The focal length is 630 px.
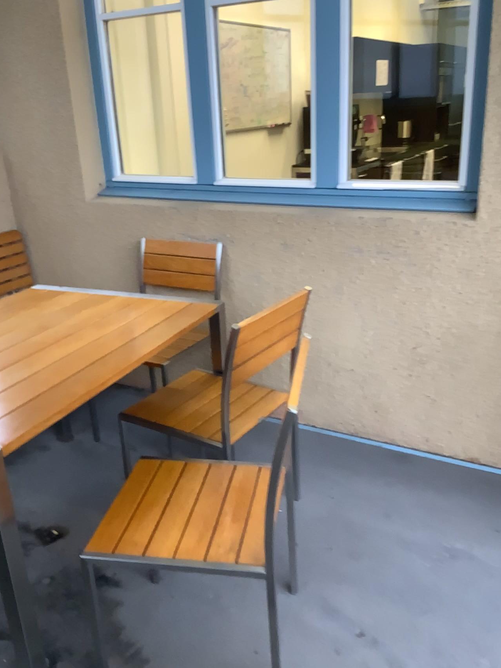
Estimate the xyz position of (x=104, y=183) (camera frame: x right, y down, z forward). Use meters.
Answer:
(-0.74, -0.77, 3.21)

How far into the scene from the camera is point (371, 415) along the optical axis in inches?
109

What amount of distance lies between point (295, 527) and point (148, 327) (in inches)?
34.9

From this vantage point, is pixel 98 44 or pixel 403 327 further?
pixel 98 44

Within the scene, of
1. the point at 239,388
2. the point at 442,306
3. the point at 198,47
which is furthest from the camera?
the point at 198,47

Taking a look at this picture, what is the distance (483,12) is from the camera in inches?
83.4

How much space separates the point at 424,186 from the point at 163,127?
201 centimetres

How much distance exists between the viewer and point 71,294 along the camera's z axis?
2513mm

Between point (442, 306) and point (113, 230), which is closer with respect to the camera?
point (442, 306)

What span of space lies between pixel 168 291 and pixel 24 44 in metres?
1.40

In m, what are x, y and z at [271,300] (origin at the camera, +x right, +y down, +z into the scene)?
(0.10, -0.15, 2.84)

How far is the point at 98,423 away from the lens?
3.08 meters

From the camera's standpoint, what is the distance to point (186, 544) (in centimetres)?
149

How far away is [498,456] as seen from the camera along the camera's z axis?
2517 millimetres

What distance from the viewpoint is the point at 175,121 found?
3.96m

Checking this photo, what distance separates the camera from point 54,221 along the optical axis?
337 centimetres

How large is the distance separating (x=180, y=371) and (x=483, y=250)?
159 centimetres

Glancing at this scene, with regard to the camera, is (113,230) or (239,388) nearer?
(239,388)

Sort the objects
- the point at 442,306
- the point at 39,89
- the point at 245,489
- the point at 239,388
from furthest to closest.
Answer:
1. the point at 39,89
2. the point at 442,306
3. the point at 239,388
4. the point at 245,489

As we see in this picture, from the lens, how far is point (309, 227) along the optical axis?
104 inches

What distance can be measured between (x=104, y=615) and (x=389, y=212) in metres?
1.75

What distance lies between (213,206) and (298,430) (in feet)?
3.61

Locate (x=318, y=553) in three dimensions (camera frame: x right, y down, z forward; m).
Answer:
(0.23, 0.74, 2.12)
